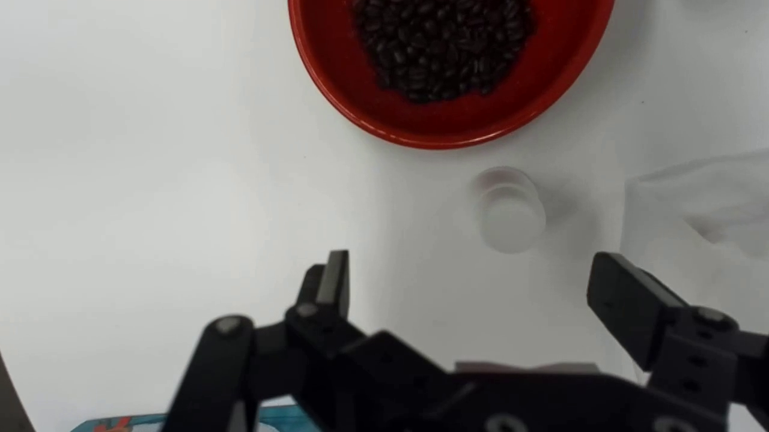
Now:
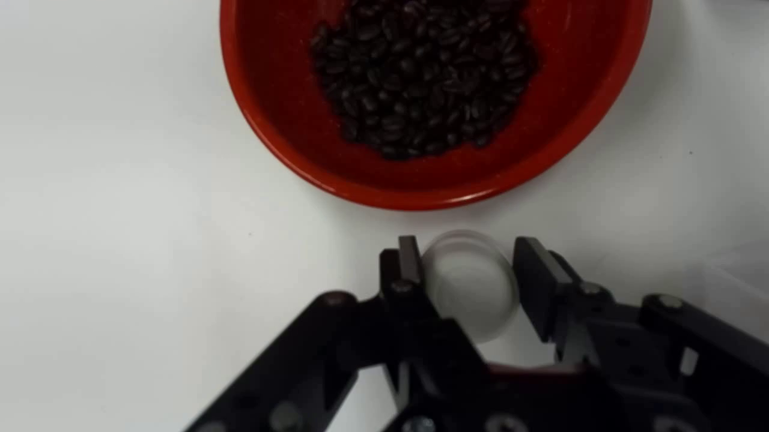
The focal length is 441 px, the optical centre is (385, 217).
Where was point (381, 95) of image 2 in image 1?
[408, 49]
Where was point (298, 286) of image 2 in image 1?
[342, 197]
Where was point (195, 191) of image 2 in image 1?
[259, 122]
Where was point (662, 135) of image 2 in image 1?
[624, 88]
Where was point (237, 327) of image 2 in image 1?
[296, 226]
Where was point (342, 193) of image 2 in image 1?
[383, 135]
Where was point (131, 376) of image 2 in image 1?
[219, 260]
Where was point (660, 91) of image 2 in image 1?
[626, 53]
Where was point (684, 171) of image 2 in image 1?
[636, 117]
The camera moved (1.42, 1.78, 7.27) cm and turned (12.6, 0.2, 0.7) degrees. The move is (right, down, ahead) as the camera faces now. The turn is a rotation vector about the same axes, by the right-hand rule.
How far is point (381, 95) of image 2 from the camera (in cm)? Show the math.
Same point in image 1: (408, 49)
Lens distortion: small
Without the rotation = (408, 49) rotated by (-12.6, -0.2, -0.7) degrees = (404, 153)
Parallax in y = 153 - 95 = 58 px
Pixels from centre = 153 - 217 = -64 px
Depth = (focal length × move down - pixels from centre × move ahead) / parallax = (441 × 1.78 - (-64) × 7.27) / 58 = (784.98 - (-465.28)) / 58 = 1250.26 / 58 = 21.6 cm
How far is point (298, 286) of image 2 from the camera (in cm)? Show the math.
Same point in image 1: (342, 197)
Lens distortion: small
Without the rotation = (342, 197) rotated by (-12.6, -0.2, -0.7) degrees = (340, 295)
Parallax in x = 340 - 298 = 42 px
Pixels from centre = 340 - 385 = -45 px
Depth = (focal length × move right - pixels from centre × move ahead) / parallax = (441 × 1.42 - (-45) × 7.27) / 42 = (626.22 - (-327.15)) / 42 = 953.37 / 42 = 22.7 cm
